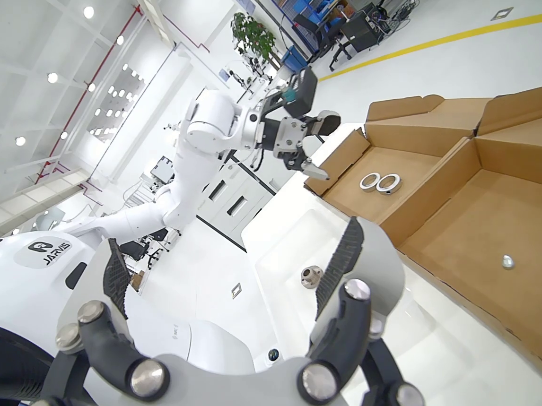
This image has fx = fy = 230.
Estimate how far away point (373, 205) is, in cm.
49.9
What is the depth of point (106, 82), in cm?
514.1
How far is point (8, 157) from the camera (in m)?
4.479
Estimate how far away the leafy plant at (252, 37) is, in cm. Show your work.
Real size: about 75.1 cm
Edges: (232, 30), (274, 45)
Size in pixels = sqrt((274 - 232)^2 + (45 - 30)^2) = 45 px
Distance = focal length * real size / size in pixels = 230 * 75.1 / 45 = 383.8 cm
